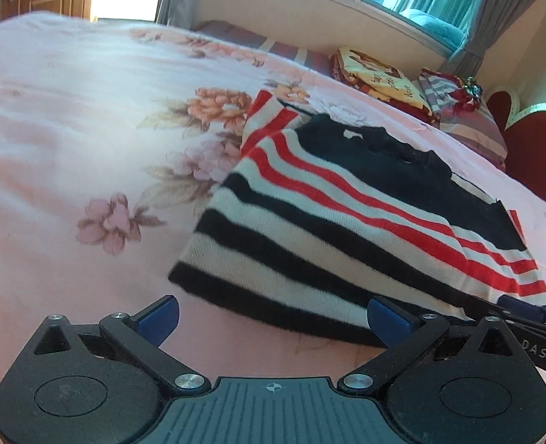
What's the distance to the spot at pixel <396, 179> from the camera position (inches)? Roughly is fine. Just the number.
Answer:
11
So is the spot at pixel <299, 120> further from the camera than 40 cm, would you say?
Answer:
no
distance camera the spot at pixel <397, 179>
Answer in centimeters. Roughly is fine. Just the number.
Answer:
29
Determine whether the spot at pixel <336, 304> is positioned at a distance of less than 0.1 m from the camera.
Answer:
no
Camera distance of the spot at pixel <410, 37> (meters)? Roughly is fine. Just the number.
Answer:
1.43
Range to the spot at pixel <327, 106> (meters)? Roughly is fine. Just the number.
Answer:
0.39
